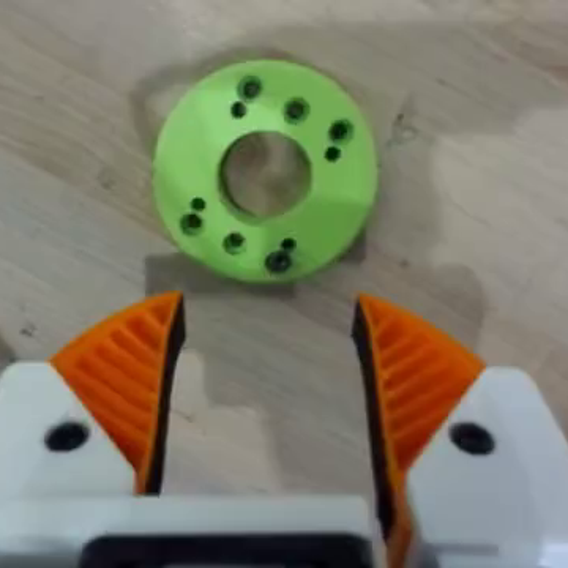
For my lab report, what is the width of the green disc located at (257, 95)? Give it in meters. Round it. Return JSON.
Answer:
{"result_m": 0.09}
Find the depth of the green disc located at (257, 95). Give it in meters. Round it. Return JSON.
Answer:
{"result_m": 0.22}
